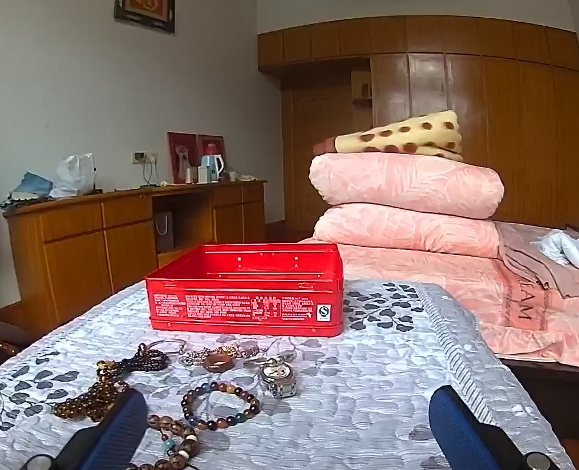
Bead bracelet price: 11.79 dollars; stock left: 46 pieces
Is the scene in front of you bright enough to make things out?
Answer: Yes, the room is lit well enough to see the objects clearly.
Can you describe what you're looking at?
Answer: I see a bedroom where a red open container, a watch and several beaded strings lie on a quilted, leaf-patterned cover, with folded pink bedding and wooden cabinets behind them.
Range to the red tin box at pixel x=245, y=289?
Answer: 0.4 m
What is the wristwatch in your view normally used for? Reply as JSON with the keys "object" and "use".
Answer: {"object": "wristwatch", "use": "telling the time"}
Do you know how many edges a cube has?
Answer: Twelve edges
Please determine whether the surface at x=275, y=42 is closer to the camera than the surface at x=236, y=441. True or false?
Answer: false
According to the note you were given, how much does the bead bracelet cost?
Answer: The bead bracelet costs 11.79 dollars.
